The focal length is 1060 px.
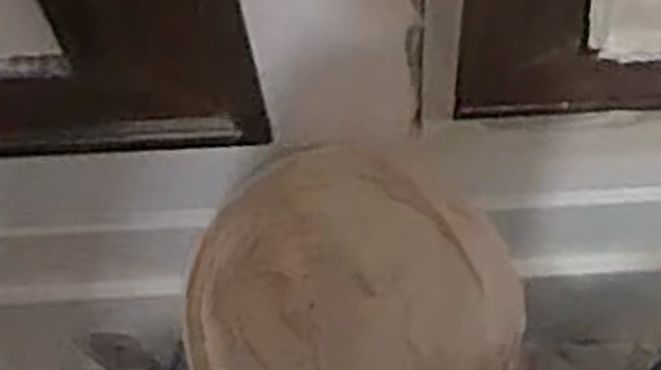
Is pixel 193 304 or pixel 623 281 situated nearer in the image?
pixel 193 304

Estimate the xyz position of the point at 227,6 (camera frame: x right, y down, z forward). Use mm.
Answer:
(-54, -94, 566)

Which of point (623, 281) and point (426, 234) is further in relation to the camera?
point (623, 281)

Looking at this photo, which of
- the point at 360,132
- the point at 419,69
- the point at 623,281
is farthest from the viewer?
the point at 623,281

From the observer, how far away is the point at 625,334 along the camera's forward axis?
1000 millimetres

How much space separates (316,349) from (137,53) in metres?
0.210

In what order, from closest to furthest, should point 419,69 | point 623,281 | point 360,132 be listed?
point 419,69
point 360,132
point 623,281

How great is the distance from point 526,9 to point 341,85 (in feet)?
0.412

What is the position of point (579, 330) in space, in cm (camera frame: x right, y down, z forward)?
(24.0, 14.0, 100.4)

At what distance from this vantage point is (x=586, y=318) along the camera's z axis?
1.003 m

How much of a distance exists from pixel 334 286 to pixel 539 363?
40.0 cm

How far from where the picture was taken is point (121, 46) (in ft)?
1.921

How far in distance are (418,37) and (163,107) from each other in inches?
6.24

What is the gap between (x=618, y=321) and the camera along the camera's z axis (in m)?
1.001

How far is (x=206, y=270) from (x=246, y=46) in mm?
142

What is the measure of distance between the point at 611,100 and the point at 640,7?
0.329 ft

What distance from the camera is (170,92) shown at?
2.054 ft

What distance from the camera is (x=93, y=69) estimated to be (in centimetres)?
59.9

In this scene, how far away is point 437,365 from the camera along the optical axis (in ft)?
2.155

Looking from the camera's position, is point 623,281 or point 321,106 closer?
point 321,106

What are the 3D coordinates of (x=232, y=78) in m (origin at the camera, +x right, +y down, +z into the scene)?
(-0.057, -0.062, 0.622)

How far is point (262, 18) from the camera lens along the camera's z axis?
0.586 m

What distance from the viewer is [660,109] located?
66.0 cm
